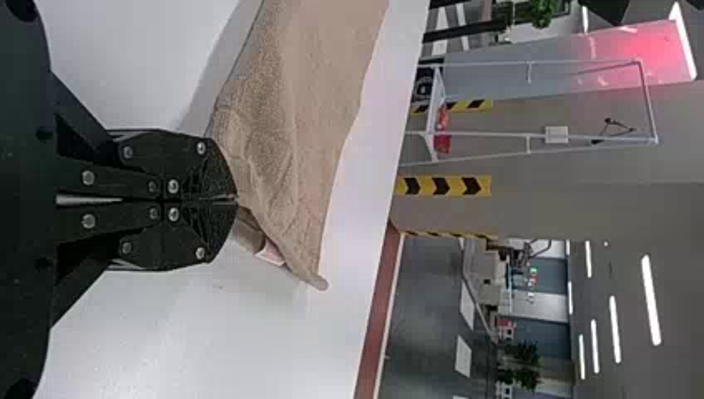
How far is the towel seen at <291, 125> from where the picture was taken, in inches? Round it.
11 in
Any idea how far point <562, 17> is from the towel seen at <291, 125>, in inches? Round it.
387 in
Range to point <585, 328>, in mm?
9750 mm
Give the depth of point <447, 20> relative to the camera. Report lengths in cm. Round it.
478 cm
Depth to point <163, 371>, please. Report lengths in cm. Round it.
21 cm
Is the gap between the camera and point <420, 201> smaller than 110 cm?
nope
